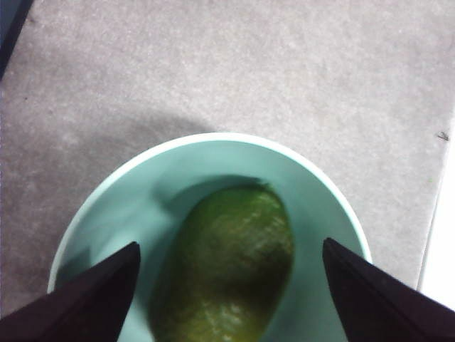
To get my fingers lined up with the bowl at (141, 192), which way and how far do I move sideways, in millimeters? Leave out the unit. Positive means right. -42
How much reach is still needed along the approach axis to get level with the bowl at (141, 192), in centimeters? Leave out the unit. 2.7
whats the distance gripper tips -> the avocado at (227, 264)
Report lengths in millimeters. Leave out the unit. 7
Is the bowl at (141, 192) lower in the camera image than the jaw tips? no
